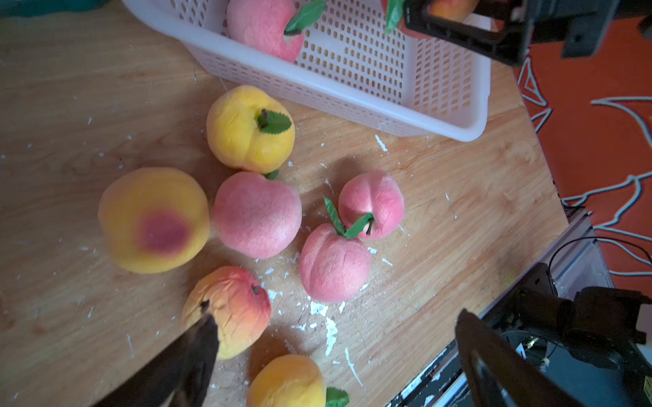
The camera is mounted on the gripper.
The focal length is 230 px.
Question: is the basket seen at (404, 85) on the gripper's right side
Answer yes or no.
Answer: Yes

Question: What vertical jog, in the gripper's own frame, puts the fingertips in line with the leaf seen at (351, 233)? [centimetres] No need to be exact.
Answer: Down: 5 centimetres

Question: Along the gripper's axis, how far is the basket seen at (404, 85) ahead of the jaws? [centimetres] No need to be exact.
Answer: 32 centimetres

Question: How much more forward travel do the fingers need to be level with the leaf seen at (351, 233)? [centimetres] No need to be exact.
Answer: 13 centimetres

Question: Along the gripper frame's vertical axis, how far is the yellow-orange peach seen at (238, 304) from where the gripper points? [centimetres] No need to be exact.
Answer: Down: 7 centimetres

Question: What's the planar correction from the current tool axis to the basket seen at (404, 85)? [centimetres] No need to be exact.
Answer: Right: 11 centimetres, then up: 7 centimetres

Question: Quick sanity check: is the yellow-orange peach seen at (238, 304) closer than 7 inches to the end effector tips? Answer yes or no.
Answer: Yes

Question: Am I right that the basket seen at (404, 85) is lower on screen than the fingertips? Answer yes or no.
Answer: No

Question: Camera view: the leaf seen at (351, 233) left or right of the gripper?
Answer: Right

